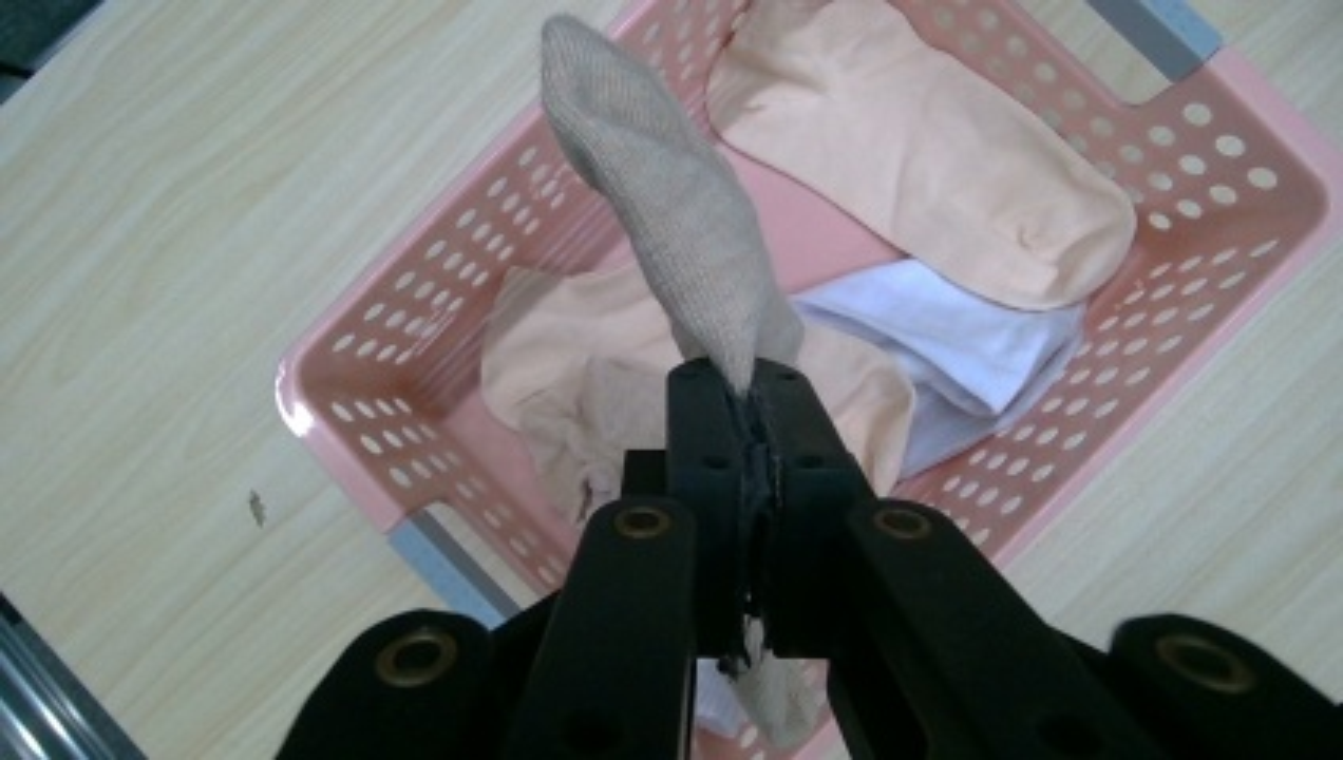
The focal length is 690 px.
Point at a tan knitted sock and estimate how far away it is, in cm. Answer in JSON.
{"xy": [641, 153], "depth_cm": 10.1}
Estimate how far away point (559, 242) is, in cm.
30.2
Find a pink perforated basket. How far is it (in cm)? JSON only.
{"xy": [1227, 169], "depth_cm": 23.6}
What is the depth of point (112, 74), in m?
0.32
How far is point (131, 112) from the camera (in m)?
0.32
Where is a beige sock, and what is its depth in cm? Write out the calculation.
Location: (850, 106)
Opposite edges: (875, 233), (973, 74)
Size in pixels = sqrt((973 - 875)^2 + (233 - 74)^2) = 187 px
True size: about 8.0 cm
Distance from the camera = focal length * true size / size in pixels = 690 * 8.0 / 187 = 29.5 cm
